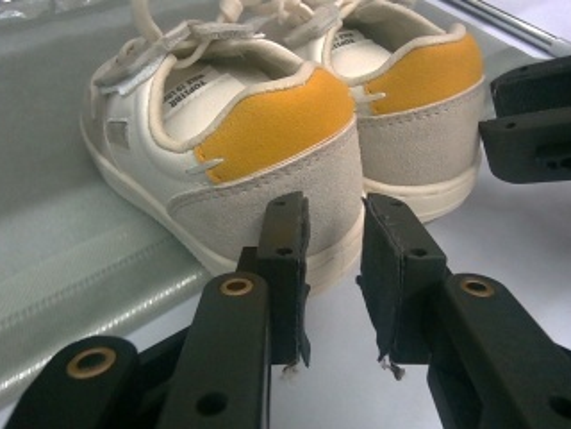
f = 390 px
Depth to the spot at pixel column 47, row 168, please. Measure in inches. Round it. 7 in
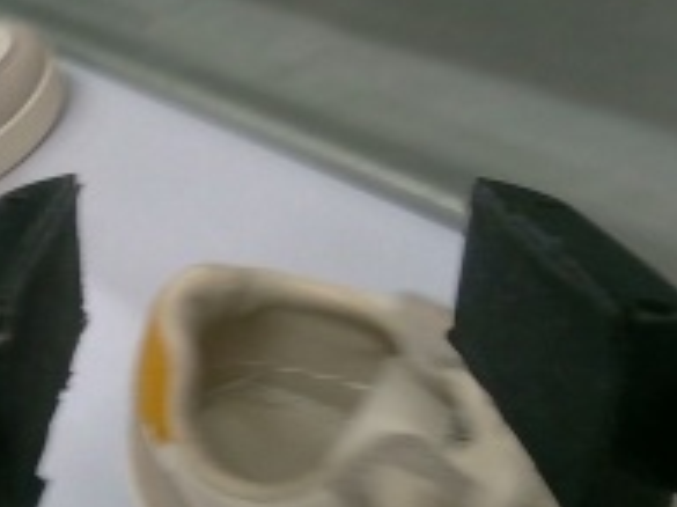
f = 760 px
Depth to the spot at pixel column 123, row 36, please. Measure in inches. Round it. 13 in
